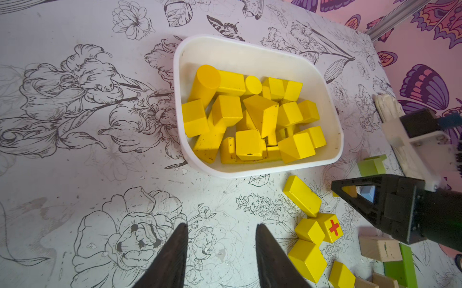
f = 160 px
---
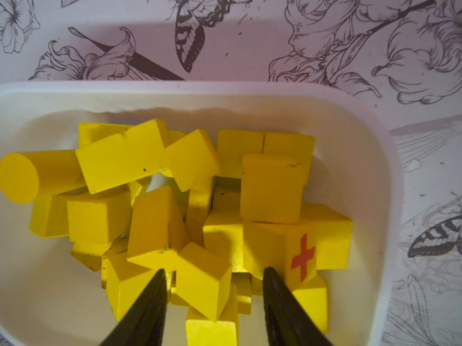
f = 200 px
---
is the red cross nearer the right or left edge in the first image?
right
